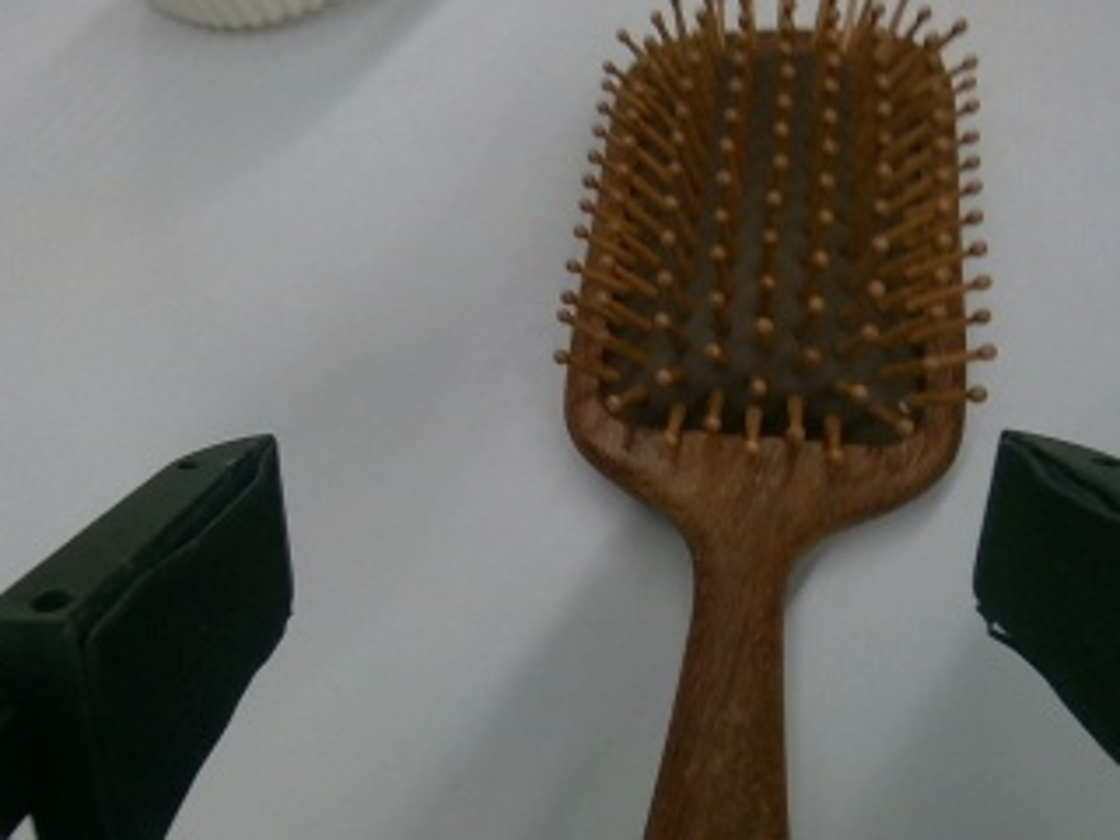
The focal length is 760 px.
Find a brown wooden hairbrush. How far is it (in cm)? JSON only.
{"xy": [768, 393], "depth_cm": 15.3}
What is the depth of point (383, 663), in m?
0.17
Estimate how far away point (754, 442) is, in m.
0.15
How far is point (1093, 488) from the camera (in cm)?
7.7
